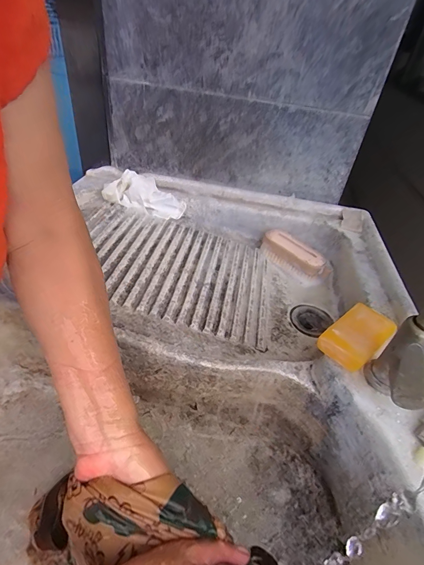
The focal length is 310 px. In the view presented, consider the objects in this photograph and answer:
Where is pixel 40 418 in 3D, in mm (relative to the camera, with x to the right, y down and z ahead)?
(-231, 183, 422)

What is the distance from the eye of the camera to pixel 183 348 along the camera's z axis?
0.393 meters

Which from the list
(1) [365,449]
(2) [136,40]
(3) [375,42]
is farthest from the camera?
(2) [136,40]

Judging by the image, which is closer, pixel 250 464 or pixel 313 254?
pixel 250 464

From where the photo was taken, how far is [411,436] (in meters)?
0.283

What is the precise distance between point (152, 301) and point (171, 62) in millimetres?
412

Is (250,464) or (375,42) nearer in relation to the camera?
(250,464)

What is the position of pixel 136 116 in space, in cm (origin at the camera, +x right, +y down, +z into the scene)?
(-14.4, -31.4, 59.3)

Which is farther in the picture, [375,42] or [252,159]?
[252,159]

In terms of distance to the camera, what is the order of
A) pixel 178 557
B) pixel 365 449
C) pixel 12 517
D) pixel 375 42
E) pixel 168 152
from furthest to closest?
pixel 168 152 → pixel 375 42 → pixel 12 517 → pixel 365 449 → pixel 178 557

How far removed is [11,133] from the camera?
207mm

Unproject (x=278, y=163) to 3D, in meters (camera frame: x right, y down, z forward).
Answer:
(0.128, -0.230, 0.608)

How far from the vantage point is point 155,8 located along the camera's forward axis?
49.5 centimetres

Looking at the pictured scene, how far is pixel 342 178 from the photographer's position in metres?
0.595

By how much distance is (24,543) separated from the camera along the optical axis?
337 mm

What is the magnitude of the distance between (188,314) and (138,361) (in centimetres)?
9.3

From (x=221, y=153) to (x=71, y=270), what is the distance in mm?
432

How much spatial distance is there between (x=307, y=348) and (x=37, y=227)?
1.200 ft

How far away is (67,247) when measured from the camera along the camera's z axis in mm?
280

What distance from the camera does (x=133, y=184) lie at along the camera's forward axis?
594 mm

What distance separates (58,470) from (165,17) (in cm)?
67.7

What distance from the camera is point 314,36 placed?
480mm

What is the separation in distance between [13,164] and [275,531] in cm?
45.0
